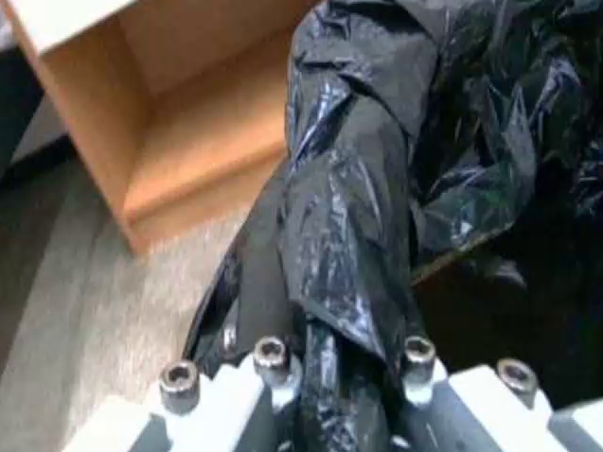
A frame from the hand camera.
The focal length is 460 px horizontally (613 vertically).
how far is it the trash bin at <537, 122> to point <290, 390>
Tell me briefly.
That's roughly 14.4 cm.
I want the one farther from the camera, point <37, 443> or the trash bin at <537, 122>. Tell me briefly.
Point <37, 443> lies farther out.
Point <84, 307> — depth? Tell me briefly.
70.5 cm, roughly.
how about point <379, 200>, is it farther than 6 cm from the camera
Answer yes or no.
Yes
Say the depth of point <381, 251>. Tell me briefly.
Estimated at 10.5 cm.
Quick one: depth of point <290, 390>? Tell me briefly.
Roughly 9.4 cm.
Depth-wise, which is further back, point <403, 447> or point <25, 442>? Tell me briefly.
That would be point <25, 442>.
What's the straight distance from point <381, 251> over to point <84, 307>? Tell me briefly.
Looks like 70.6 cm.
